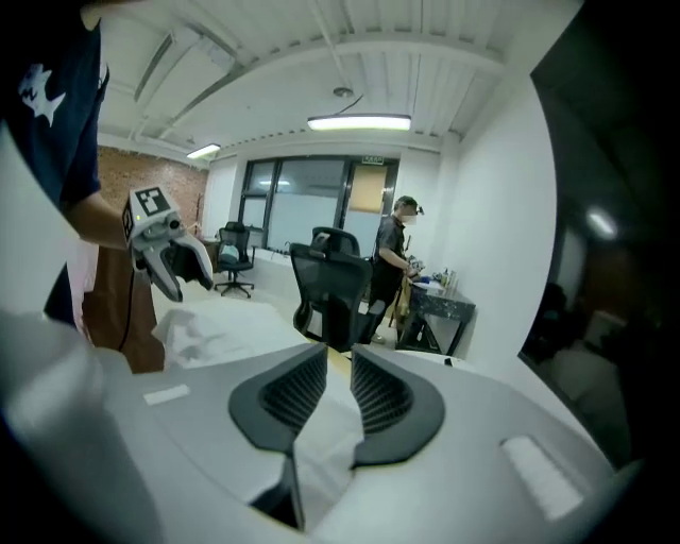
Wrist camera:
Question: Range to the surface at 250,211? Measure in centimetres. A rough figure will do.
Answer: 346cm.

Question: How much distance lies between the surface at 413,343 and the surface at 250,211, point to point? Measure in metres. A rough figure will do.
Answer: 4.10m.

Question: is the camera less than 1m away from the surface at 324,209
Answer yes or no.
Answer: No.

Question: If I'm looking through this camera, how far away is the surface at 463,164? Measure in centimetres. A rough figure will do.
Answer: 152cm.

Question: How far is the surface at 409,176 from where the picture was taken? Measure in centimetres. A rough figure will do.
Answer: 220cm.

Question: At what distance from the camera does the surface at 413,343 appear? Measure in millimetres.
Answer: 1265mm.

